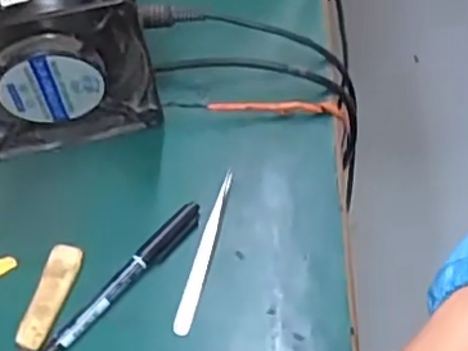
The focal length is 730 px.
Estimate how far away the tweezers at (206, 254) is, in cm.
44.1
